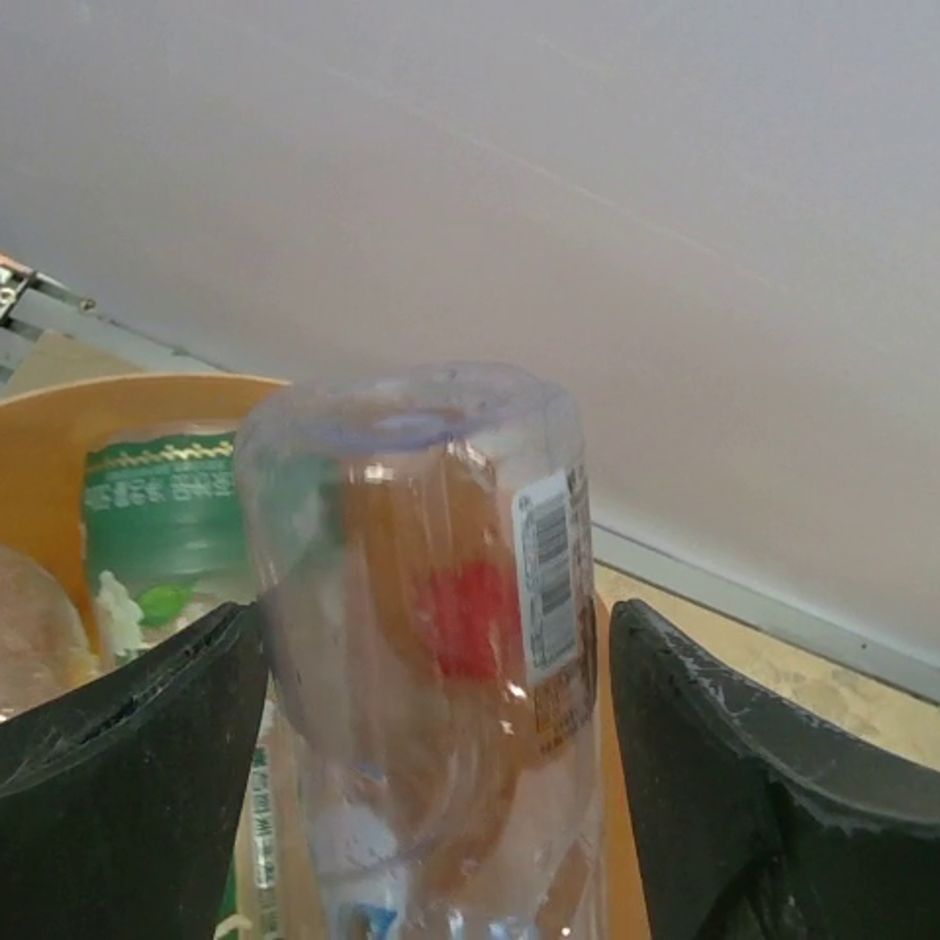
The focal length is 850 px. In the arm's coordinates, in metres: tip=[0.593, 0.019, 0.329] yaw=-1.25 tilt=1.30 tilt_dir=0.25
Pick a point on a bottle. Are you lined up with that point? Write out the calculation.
Bottle: pixel (414, 490)
Going straight down, the gripper lands at: (438, 615)
Gap right in the picture ~ -0.010 m
Gap up in the picture ~ 0.008 m
Picture right, in the arm's axes = (cos(yaw), sin(yaw)) = (cos(-1.25), sin(-1.25)) = (0.315, -0.949)
Picture up, in the arm's axes = (-sin(yaw), cos(yaw)) = (0.949, 0.315)
Move = gap right * picture right + gap up * picture up = -0.010 * (0.315, -0.949) + 0.008 * (0.949, 0.315) = (0.004, 0.012) m
New position = tip + move = (0.593, 0.019) + (0.004, 0.012) = (0.597, 0.031) m
Length of the move = sqrt(0.004**2 + 0.012**2) = 0.013 m
Lined up (within 0.02 m)? 0.013 < 0.02, so yes
